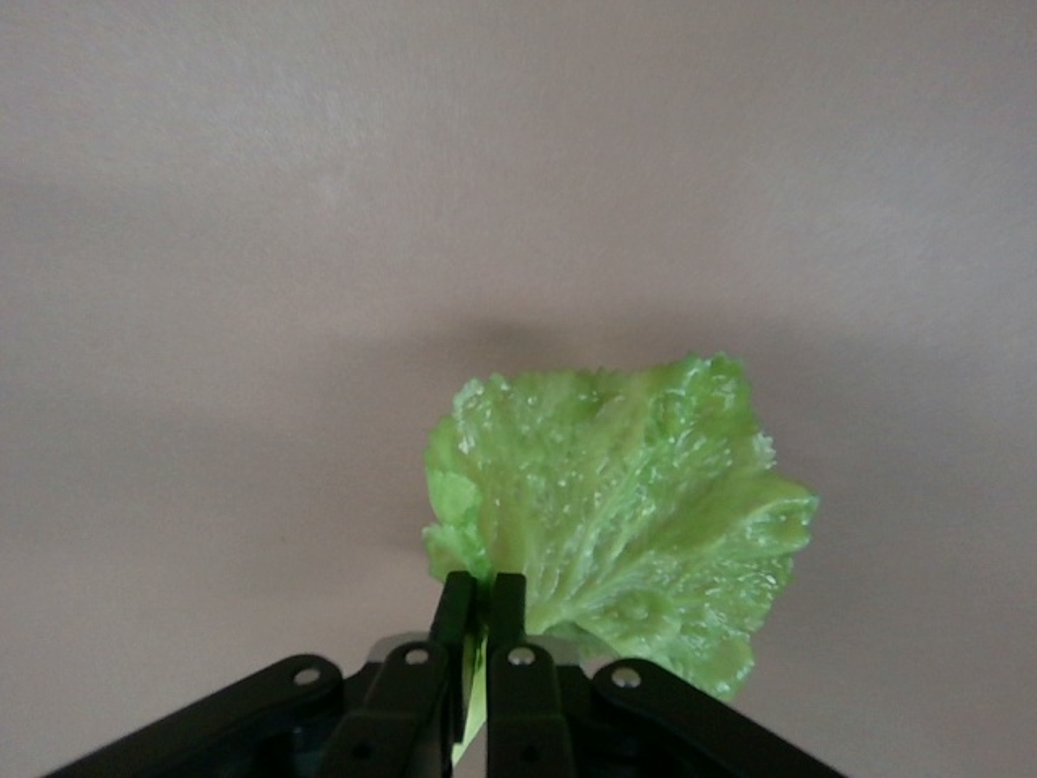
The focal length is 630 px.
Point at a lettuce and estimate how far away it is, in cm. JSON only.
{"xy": [627, 490], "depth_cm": 16.1}
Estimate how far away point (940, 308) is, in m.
0.246
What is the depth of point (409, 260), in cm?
23.9
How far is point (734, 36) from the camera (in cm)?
22.1
